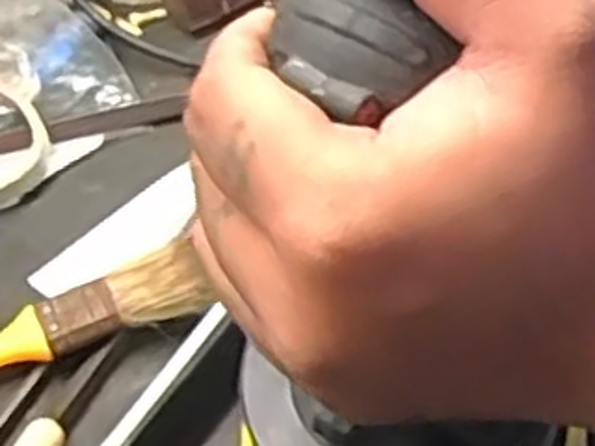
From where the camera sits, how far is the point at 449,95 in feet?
0.731

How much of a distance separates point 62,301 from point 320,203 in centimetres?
30.7

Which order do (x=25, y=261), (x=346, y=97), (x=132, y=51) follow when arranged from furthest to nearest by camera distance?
(x=132, y=51) → (x=25, y=261) → (x=346, y=97)

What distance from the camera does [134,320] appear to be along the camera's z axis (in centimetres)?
49.9

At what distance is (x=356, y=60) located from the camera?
0.779 ft

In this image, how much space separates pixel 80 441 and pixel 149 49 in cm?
24.2

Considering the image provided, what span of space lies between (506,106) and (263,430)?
175 millimetres

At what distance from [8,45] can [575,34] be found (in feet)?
1.439

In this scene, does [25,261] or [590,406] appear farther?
[25,261]

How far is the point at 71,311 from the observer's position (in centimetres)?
49.8

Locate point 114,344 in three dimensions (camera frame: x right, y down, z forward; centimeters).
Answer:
(-8.0, 5.4, 49.6)

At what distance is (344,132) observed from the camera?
228mm

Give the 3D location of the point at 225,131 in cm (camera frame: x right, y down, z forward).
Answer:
(-1.5, -1.9, 23.3)

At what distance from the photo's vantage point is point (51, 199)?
1.869ft

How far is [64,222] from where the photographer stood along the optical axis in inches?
22.22

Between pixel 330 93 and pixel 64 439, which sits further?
pixel 64 439

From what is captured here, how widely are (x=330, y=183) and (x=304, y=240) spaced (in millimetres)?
12

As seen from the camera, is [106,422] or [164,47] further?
[164,47]

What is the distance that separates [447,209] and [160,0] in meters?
0.475

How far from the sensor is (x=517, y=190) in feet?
0.699

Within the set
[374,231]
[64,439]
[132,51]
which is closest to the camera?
[374,231]

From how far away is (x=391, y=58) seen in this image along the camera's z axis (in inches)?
9.23

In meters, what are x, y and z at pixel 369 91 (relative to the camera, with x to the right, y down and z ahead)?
(0.016, -0.028, 0.235)
